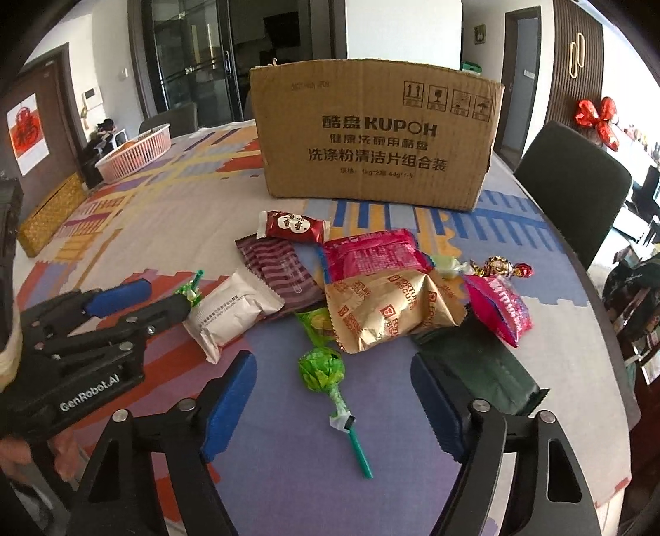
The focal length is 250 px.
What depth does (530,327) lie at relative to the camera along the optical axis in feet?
0.50

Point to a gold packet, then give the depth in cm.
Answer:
[383, 309], 12.9 cm

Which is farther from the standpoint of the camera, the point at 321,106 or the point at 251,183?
the point at 251,183

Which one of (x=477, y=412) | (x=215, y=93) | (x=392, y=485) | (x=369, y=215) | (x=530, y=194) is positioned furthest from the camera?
(x=215, y=93)

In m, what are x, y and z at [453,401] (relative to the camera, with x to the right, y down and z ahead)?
(0.039, 0.039, 0.071)

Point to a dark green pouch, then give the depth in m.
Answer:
(483, 370), 0.128 m

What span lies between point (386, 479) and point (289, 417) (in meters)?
0.07

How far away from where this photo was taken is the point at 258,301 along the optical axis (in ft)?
0.52

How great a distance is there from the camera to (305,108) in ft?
0.62

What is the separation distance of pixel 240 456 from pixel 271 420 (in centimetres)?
3.0

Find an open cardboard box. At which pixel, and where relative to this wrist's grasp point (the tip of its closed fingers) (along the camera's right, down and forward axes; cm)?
(375, 131), offset (3.6, -17.4, 6.9)

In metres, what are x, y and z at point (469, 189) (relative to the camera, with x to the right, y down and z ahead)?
(0.141, -0.099, 0.225)

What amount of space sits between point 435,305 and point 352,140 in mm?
169

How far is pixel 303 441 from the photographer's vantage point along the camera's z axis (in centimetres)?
11.9

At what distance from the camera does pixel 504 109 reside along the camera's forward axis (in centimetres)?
214.5

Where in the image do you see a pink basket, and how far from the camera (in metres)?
(136, 150), 0.429 metres

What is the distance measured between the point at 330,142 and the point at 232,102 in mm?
1662

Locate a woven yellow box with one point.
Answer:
[49, 214]

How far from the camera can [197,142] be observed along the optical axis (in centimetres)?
53.6

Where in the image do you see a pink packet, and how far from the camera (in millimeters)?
[371, 253], 188 millimeters

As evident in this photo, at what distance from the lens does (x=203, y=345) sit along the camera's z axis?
0.466 feet

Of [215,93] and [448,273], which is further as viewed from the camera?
[215,93]

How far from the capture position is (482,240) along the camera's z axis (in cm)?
22.0
